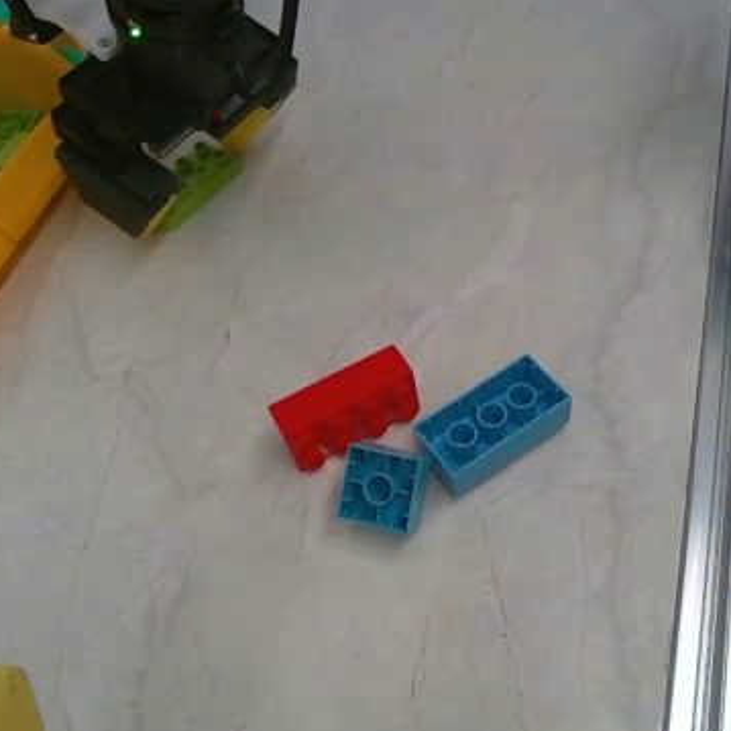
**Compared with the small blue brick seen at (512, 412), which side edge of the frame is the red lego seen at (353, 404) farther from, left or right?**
right

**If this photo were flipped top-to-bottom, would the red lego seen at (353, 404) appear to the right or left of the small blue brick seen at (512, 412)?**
left

